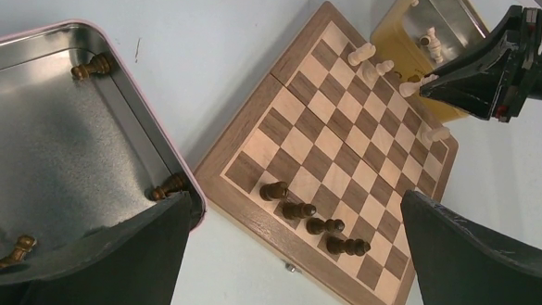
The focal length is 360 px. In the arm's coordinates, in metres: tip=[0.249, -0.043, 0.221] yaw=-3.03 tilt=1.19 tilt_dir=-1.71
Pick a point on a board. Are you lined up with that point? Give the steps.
Board: at (332, 131)
Spot straight below the gripper: (175, 215)
Gap right in the picture ≈ 0.159 m
Gap up in the picture ≈ 0.095 m
Picture right, in the arm's axes = (cos(yaw), sin(yaw)) = (cos(-3.03), sin(-3.03)) = (-0.994, -0.111)
Picture up, in the arm's axes = (-sin(yaw), cos(yaw)) = (0.111, -0.994)
Move = gap right * picture right + gap up * picture up = 0.159 * (-0.994, -0.111) + 0.095 * (0.111, -0.994) = (-0.148, -0.112) m
Target = tip + move = (0.249, -0.043) + (-0.148, -0.112) = (0.101, -0.155) m
Length of the move = sqrt((-0.148)^2 + (-0.112)^2) = 0.186 m
Lined up (within 0.02 m)? 0.186 >= 0.02, so no
